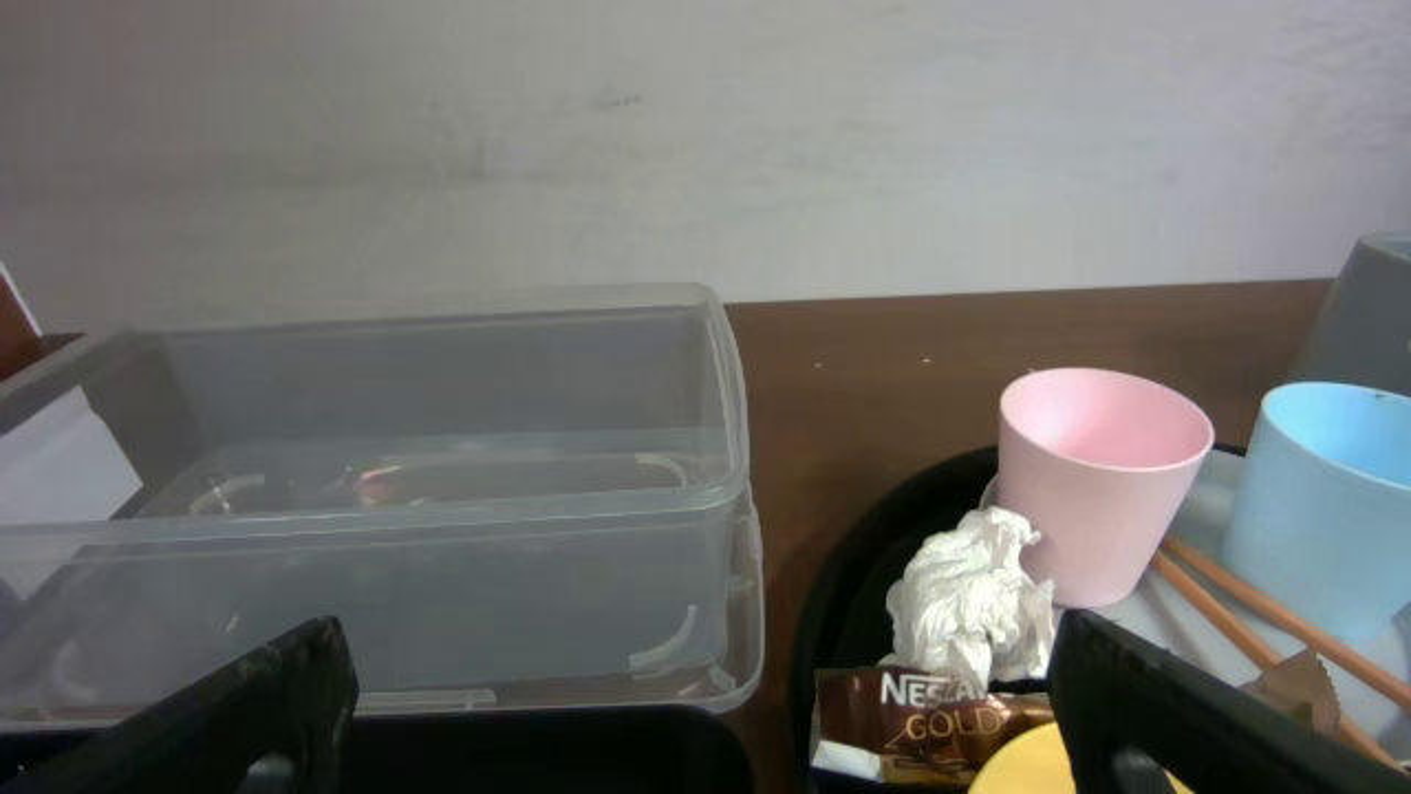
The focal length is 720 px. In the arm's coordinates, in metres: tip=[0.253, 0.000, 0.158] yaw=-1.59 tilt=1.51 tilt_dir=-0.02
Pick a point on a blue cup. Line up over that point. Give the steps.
Blue cup: at (1319, 526)
Where the gripper would land: below the image
Gap right in the image ≈ 0.232 m
Gap up in the image ≈ 0.146 m
Image right, in the arm's axes = (cos(yaw), sin(yaw)) = (cos(-1.59), sin(-1.59)) = (-0.019, -1.000)
Image up, in the arm's axes = (-sin(yaw), cos(yaw)) = (1.000, -0.019)
Move = gap right × image right + gap up × image up = 0.232 × (-0.019, -1.000) + 0.146 × (1.000, -0.019) = (0.142, -0.235) m
Goal = tip + move = (0.253, 0.000) + (0.142, -0.235) = (0.395, -0.235) m
Length of the move = √(0.142² + (-0.235)²) = 0.275 m
Already lined up (within 0.02 m)? 0.275 ≥ 0.02, so no
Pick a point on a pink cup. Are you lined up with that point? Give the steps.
Pink cup: at (1105, 437)
Where the gripper would land: below the image
Gap right in the image ≈ 0.177 m
Gap up in the image ≈ 0.204 m
Image right, in the arm's axes = (cos(yaw), sin(yaw)) = (cos(-1.59), sin(-1.59)) = (-0.019, -1.000)
Image up, in the arm's axes = (-sin(yaw), cos(yaw)) = (1.000, -0.019)
Move = gap right × image right + gap up × image up = 0.177 × (-0.019, -1.000) + 0.204 × (1.000, -0.019) = (0.201, -0.181) m
Goal = tip + move = (0.253, 0.000) + (0.201, -0.181) = (0.454, -0.181) m
Length of the move = √(0.201² + (-0.181)²) = 0.270 m
Lined up (within 0.02 m)? 0.270 ≥ 0.02, so no
